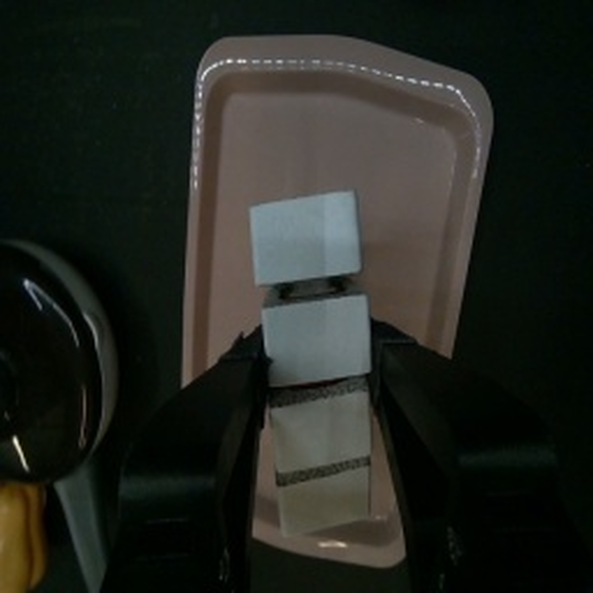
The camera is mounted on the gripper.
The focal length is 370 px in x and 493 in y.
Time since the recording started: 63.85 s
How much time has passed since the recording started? 63.85 seconds have passed since the recording started.
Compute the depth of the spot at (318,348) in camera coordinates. About 11.8 centimeters from the camera.
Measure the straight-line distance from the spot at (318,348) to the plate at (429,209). Straight line: 11.2 centimeters.
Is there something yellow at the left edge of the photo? Yes, there is.
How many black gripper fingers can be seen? Two fingers.
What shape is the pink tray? It is roughly a rectangle with rounded corners.
